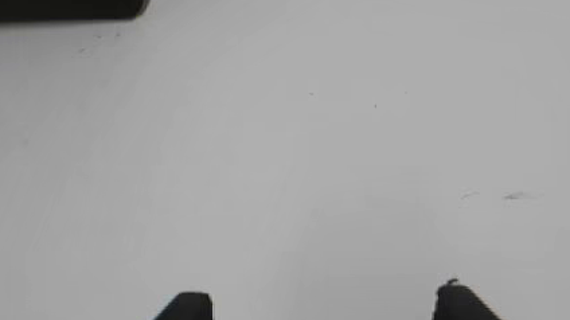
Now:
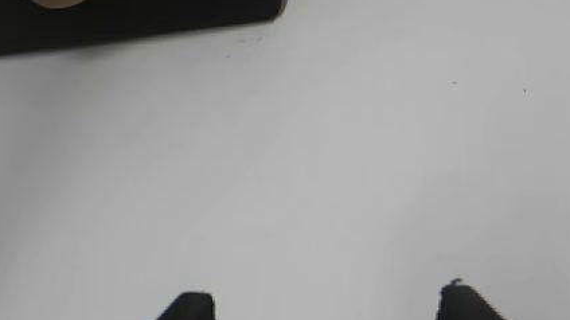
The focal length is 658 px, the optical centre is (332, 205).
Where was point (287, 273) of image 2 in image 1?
[134, 270]
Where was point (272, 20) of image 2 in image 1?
[133, 18]
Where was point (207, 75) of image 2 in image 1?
[59, 68]
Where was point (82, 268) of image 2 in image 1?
out of view
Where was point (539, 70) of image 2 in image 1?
[390, 88]
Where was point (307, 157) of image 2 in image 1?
[162, 156]
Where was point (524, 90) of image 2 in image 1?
[376, 105]
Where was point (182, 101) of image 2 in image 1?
[29, 92]
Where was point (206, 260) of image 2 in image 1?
[46, 255]
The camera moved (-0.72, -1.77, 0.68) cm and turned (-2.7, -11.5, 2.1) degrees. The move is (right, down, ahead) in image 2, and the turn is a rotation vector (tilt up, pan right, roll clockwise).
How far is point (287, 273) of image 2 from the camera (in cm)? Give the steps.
Match in image 1: (134, 270)
Lens distortion: small
Without the rotation = (134, 270) rotated by (2.7, 11.5, -2.1) degrees = (274, 241)
Parallax in y = 241 − 273 = -32 px
Pixels from centre = 241 − 205 = 36 px
Depth = (focal length × move down − pixels from centre × move ahead) / parallax = (658 × (-1.77) − 36 × 0.68) / (-32) = (-1164.66 − 24.48) / (-32) = -1189.14 / (-32) = 37.2 cm
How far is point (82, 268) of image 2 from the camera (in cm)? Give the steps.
Match in image 1: out of view, so can't triangulate
Depth by eye ≈ 39.0 cm
